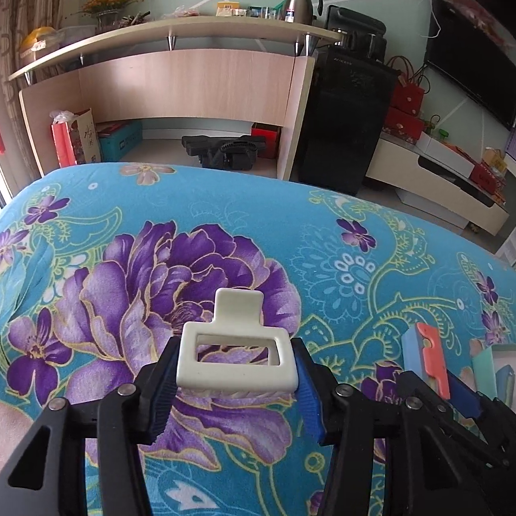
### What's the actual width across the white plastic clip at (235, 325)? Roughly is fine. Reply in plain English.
5 cm, roughly.

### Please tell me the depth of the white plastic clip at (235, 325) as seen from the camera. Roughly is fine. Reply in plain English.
Close to 11 cm.

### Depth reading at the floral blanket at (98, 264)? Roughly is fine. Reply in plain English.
Depth: 19 cm.

